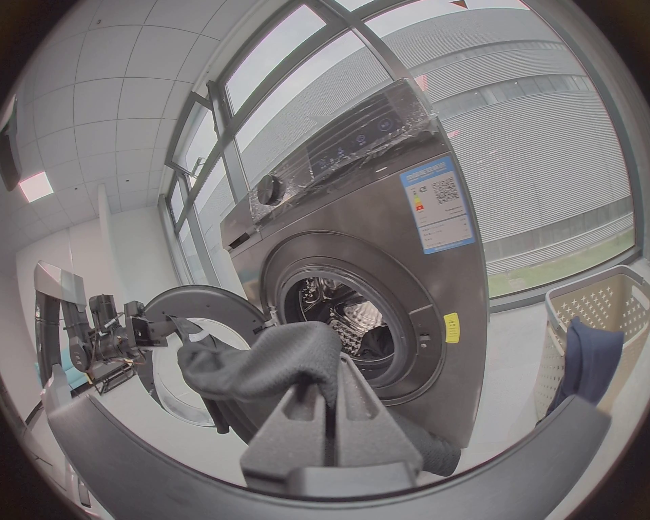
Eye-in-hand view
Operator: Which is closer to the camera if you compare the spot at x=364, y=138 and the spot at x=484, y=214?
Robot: the spot at x=364, y=138
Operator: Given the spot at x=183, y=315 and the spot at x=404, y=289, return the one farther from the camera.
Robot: the spot at x=183, y=315
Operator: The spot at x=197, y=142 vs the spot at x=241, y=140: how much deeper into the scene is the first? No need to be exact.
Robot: approximately 36cm
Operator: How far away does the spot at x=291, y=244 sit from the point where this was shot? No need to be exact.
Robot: approximately 35cm
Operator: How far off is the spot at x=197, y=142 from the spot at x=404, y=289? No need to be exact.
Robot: approximately 290cm
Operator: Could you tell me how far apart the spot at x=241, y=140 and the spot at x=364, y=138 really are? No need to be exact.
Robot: approximately 180cm
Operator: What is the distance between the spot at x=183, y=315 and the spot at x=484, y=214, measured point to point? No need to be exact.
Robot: approximately 126cm
